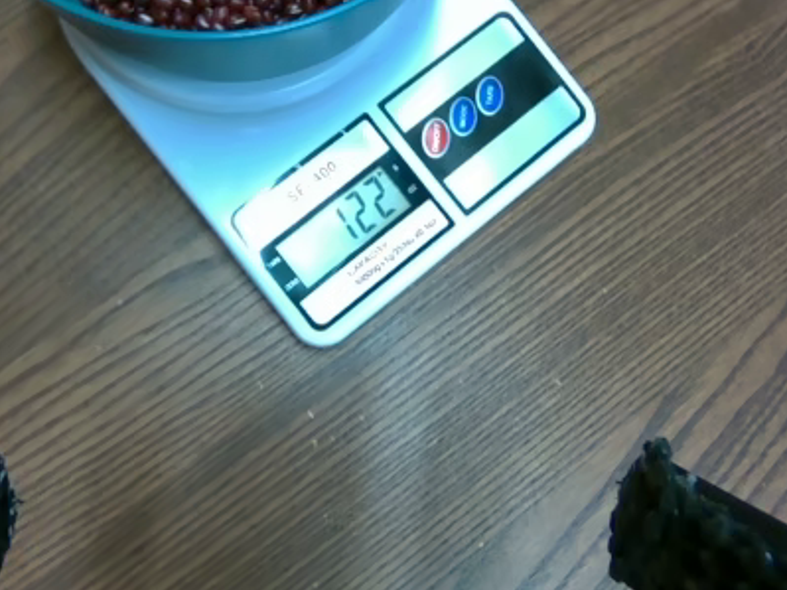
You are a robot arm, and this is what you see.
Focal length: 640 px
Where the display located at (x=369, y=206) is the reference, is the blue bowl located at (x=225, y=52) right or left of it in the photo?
left
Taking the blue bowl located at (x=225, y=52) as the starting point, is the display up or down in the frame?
down
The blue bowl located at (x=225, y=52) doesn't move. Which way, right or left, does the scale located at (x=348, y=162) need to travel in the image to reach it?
left
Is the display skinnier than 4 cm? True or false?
true
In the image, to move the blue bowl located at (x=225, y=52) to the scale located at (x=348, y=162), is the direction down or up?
down
